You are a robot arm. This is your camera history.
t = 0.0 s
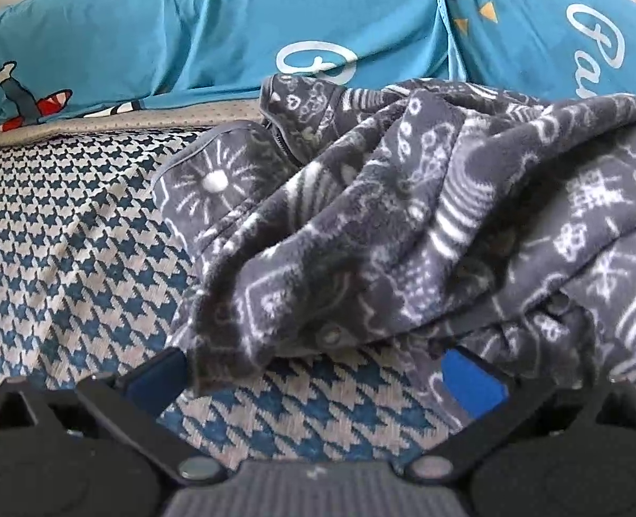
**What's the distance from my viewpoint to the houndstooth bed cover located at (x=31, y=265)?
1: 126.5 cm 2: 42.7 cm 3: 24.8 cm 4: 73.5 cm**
3: 24.8 cm

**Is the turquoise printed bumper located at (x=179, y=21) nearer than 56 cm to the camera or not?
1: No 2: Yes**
2: Yes

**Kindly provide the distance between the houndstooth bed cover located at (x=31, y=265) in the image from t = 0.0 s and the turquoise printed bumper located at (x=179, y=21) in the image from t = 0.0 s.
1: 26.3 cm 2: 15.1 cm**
1: 26.3 cm

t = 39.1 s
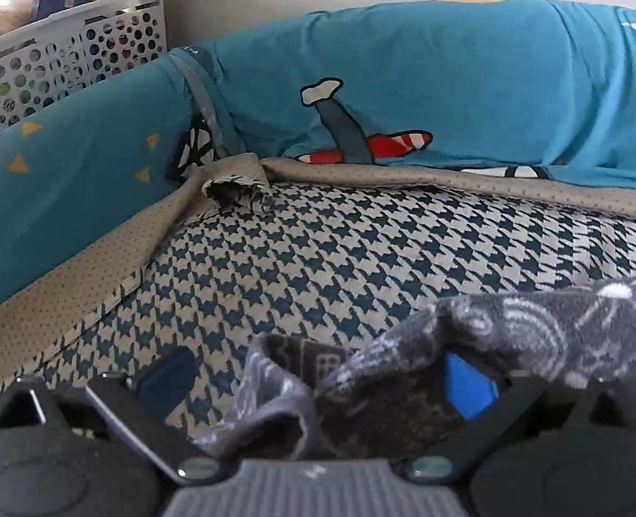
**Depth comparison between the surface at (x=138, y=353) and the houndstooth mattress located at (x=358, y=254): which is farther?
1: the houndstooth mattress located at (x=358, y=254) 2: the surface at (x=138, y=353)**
1: the houndstooth mattress located at (x=358, y=254)

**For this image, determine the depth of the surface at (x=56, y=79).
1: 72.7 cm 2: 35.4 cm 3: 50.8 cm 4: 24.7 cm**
2: 35.4 cm

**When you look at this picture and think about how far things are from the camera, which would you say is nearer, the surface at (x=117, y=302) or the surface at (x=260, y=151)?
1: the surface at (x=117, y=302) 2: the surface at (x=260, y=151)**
1: the surface at (x=117, y=302)

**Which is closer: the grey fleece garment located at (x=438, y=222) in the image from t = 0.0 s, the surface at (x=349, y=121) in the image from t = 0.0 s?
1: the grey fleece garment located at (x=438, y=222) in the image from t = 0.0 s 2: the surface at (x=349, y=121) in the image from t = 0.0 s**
1: the grey fleece garment located at (x=438, y=222) in the image from t = 0.0 s

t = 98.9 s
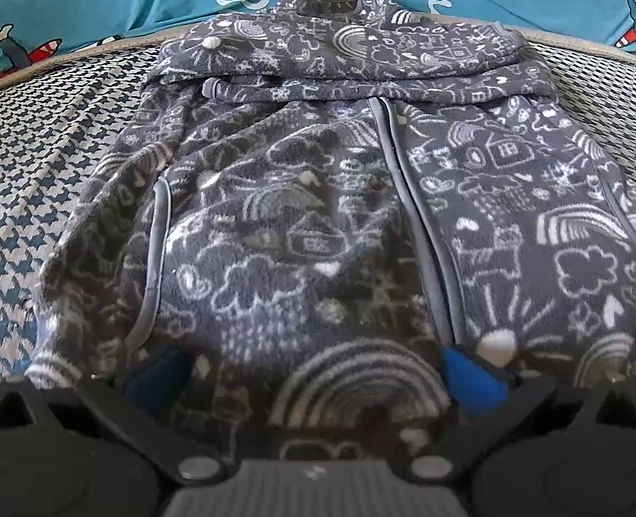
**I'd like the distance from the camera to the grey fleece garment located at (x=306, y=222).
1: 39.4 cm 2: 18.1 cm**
2: 18.1 cm

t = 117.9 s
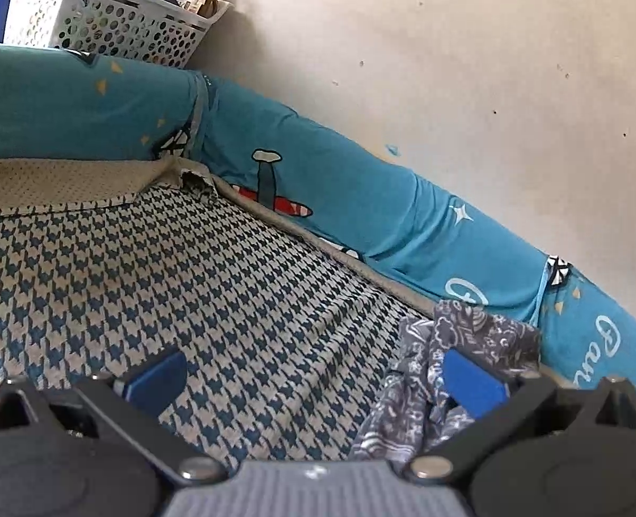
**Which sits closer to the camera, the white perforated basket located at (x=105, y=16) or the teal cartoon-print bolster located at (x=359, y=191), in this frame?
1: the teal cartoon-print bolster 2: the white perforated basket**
2: the white perforated basket

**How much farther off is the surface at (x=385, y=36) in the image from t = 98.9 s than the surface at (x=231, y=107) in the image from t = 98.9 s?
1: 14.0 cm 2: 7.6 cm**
2: 7.6 cm

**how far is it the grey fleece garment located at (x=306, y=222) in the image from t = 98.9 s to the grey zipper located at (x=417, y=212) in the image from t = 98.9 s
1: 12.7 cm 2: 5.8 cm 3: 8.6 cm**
2: 5.8 cm

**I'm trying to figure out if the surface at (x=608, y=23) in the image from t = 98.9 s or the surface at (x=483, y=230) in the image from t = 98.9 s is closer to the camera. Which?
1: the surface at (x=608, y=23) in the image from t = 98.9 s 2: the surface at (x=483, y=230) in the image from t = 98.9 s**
2: the surface at (x=483, y=230) in the image from t = 98.9 s

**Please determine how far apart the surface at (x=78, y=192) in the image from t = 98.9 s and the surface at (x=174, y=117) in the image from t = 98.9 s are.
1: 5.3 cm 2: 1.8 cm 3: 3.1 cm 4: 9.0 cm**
4: 9.0 cm

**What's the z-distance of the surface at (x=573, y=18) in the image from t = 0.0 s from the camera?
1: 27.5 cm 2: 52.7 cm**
1: 27.5 cm

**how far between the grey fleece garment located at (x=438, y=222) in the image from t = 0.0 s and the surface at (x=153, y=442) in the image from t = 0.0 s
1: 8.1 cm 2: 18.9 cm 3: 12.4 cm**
3: 12.4 cm

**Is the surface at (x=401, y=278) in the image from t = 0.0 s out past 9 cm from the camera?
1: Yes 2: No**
1: Yes

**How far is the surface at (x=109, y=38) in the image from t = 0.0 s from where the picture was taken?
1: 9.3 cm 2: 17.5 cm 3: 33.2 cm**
3: 33.2 cm

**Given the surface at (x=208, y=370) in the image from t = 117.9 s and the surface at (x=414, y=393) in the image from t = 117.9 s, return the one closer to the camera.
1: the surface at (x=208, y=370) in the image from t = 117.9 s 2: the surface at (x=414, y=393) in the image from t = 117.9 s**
1: the surface at (x=208, y=370) in the image from t = 117.9 s

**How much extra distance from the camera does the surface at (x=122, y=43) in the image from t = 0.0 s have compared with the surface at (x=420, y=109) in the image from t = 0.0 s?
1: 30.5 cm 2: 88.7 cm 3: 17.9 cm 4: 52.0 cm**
3: 17.9 cm

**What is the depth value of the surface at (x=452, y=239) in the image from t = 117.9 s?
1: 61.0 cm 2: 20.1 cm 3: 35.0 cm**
1: 61.0 cm

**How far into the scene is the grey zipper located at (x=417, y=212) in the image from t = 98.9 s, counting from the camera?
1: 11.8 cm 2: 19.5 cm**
2: 19.5 cm

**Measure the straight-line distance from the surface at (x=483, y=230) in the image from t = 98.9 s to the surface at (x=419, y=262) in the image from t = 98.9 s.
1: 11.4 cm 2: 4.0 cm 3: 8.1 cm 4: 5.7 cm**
2: 4.0 cm

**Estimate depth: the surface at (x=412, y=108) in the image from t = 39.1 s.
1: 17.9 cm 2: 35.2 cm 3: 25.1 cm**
2: 35.2 cm

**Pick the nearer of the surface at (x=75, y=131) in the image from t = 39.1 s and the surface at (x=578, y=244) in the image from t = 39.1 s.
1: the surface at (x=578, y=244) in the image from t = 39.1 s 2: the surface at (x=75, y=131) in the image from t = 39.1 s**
1: the surface at (x=578, y=244) in the image from t = 39.1 s

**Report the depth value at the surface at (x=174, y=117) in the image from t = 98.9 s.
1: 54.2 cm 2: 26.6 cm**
2: 26.6 cm

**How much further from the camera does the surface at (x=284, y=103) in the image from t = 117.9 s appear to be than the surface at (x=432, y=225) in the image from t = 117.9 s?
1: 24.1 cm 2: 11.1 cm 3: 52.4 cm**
2: 11.1 cm

